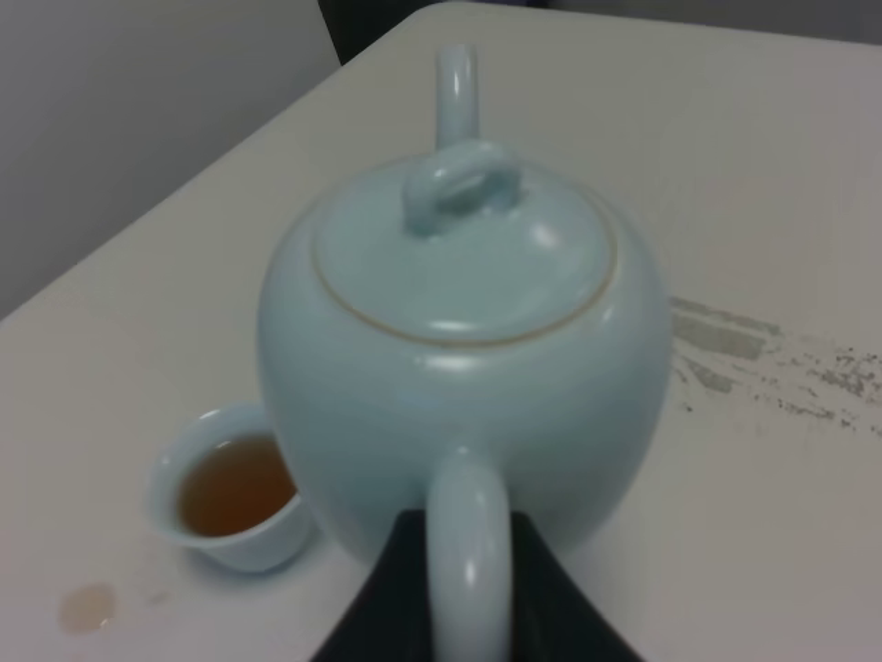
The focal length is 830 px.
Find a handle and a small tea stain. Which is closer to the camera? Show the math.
Handle: pixel (469, 574), depth ≈ 9.1 cm
Small tea stain: pixel (90, 606), depth ≈ 28.8 cm
Comparison: 9.1 < 28.8
Closer: handle
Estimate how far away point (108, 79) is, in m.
0.581
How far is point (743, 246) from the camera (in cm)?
37.5
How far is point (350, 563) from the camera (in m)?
0.283
